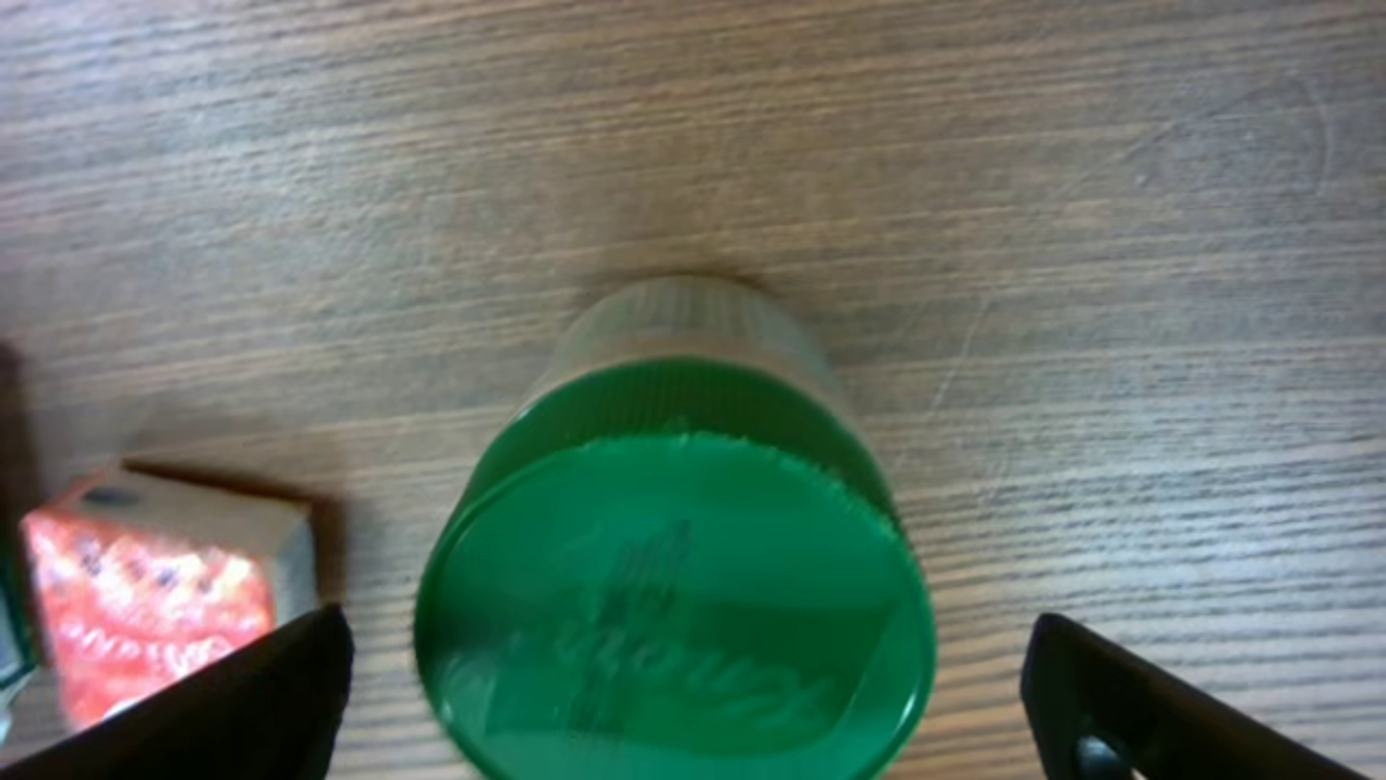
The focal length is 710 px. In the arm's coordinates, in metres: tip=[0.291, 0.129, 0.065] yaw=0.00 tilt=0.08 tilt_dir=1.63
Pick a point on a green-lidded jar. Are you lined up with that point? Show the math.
Green-lidded jar: pixel (676, 620)
Spot straight below the gripper: (684, 646)
Offset right in the picture: about -0.001 m
Offset up in the picture: about 0.010 m
Picture right, in the arm's axes = (cos(yaw), sin(yaw)) = (cos(0.00), sin(0.00)) = (1.000, 0.000)
Picture up, in the arm's axes = (-sin(yaw), cos(yaw)) = (0.000, 1.000)
Move = offset right * picture right + offset up * picture up = -0.001 * (1.000, 0.000) + 0.010 * (0.000, 1.000) = (-0.001, 0.010) m
New position = tip + move = (0.291, 0.129) + (-0.001, 0.010) = (0.290, 0.139) m
Length of the move = sqrt((-0.001)^2 + 0.010^2) = 0.010 m
Lined up (within 0.02 m)? 0.010 < 0.02, so yes
